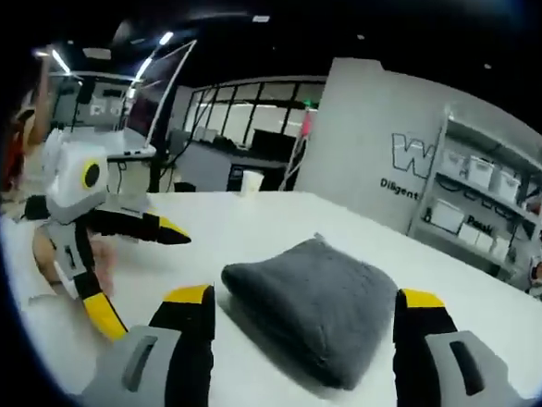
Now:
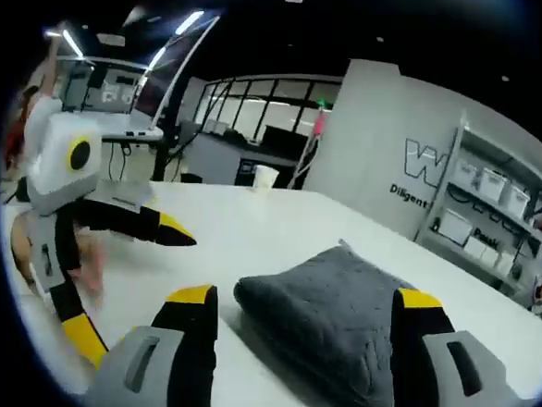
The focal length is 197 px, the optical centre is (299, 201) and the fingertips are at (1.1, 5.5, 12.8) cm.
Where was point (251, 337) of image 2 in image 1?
[240, 317]
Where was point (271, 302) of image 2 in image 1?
[255, 286]
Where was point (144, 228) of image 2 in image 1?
[147, 231]
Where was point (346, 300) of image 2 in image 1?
[317, 283]
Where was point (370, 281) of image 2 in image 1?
[340, 267]
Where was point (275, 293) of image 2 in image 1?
[257, 278]
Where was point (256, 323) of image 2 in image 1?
[245, 305]
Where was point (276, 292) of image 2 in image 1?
[259, 277]
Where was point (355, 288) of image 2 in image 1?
[326, 272]
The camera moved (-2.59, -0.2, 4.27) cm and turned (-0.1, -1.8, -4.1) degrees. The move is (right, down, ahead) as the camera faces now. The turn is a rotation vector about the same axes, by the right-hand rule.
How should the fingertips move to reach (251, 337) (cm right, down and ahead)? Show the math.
Same point in image 1: (240, 317)
Lens distortion: too large to triangulate
Depth ~ 15.2 cm
Right of the camera ~ -4.6 cm
Down from the camera ~ 13.1 cm
Offset = (right, down, depth) - fingertips = (-4.6, 13.1, 15.2) - (1.1, 5.5, 12.8) = (-5.7, 7.6, 2.4) cm
Between the fingers? no
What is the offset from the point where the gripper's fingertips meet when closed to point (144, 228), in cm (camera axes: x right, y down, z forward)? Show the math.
Same point in image 1: (147, 231)
Lens distortion: too large to triangulate
Depth ~ 14.4 cm
Right of the camera ~ -14.9 cm
Down from the camera ~ 2.7 cm
Offset = (right, down, depth) - fingertips = (-14.9, 2.7, 14.4) - (1.1, 5.5, 12.8) = (-16.0, -2.8, 1.6) cm
Between the fingers? no
